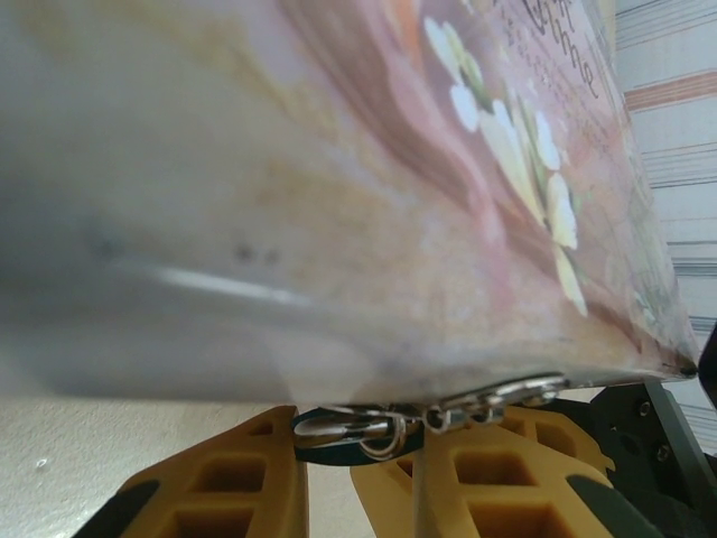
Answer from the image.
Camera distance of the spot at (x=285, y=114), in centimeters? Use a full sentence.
Relative to the camera, the spot at (x=285, y=114) sits at a depth of 3.8 centimeters.
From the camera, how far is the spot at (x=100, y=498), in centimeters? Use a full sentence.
In this image, the depth of the spot at (x=100, y=498) is roughly 12.7 centimeters.
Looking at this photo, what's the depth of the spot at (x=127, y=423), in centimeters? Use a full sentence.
The spot at (x=127, y=423) sits 13.2 centimeters from the camera.
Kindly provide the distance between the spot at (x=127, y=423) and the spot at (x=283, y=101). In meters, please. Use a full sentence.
Going straight from the spot at (x=127, y=423) to the spot at (x=283, y=101) covers 0.129 meters.
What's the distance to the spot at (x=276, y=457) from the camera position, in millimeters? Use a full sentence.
Looking through the camera, the spot at (x=276, y=457) is about 70 millimeters away.
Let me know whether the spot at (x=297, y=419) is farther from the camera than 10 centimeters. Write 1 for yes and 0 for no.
0
